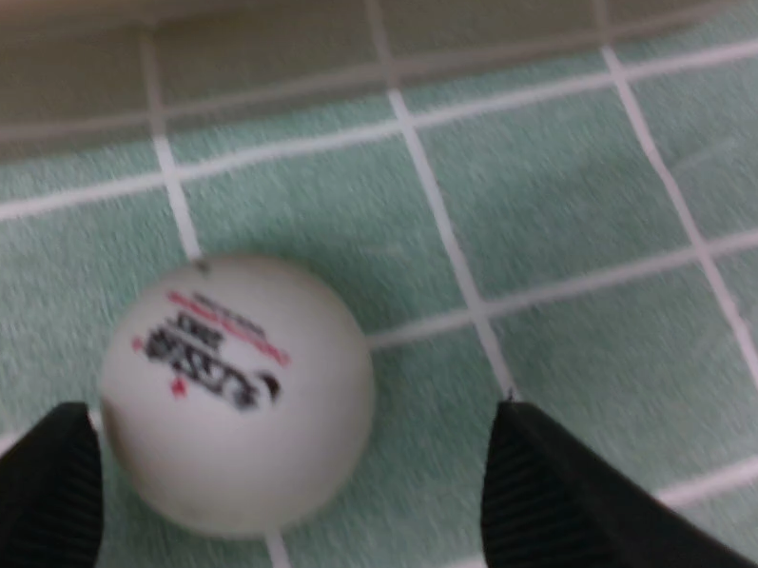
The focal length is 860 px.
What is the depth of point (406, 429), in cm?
15.2
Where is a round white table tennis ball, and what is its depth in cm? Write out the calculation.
Location: (239, 390)
Edges: (169, 274), (308, 514)
Size in the image = sqrt((308 - 169)**2 + (514 - 274)**2) = 277 px
Actual size ~ 3.8 cm
Depth = focal length * actual size / size in the image = 860 * 3.8 / 277 = 11.8 cm
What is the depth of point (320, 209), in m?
0.16
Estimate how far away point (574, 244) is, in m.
0.17
